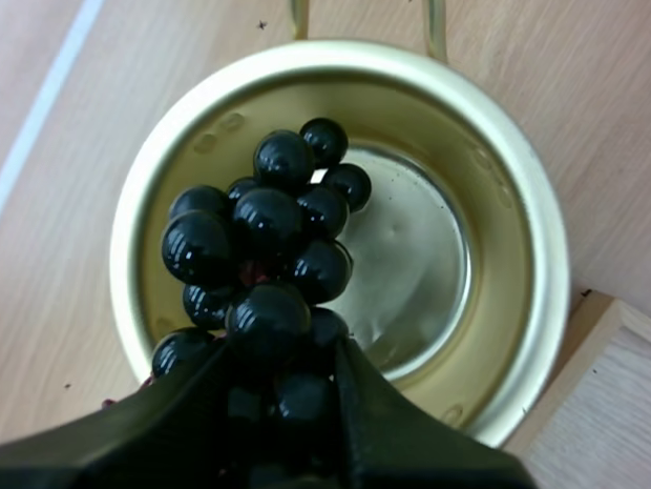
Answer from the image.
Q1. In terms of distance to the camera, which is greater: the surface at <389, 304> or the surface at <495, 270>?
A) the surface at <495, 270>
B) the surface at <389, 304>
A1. B)

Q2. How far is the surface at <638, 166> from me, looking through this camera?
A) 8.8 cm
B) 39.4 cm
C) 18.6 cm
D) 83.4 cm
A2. C)

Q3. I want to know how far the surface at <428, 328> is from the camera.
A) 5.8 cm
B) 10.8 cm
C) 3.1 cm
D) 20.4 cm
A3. D)

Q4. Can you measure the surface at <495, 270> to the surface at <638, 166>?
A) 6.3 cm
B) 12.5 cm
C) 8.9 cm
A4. C)

